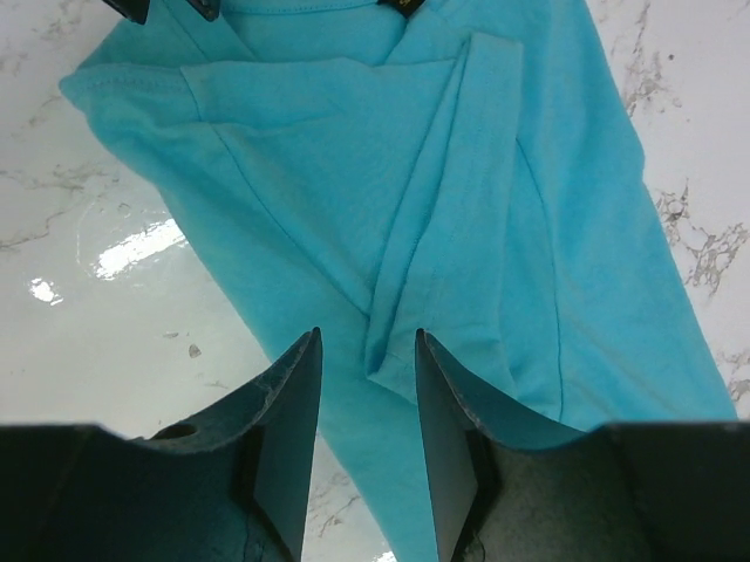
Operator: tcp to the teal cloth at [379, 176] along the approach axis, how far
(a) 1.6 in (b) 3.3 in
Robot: b
